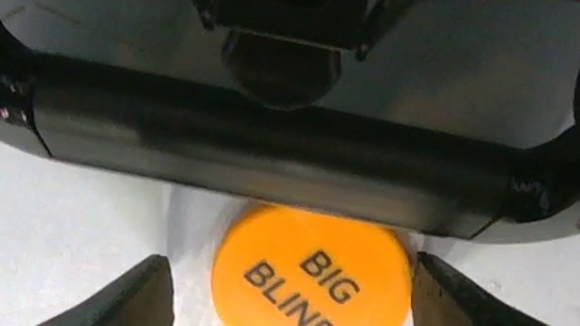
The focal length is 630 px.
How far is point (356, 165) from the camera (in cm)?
11.7
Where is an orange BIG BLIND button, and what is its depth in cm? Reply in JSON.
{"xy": [312, 283], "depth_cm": 14.5}
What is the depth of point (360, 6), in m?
0.075
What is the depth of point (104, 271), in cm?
15.7
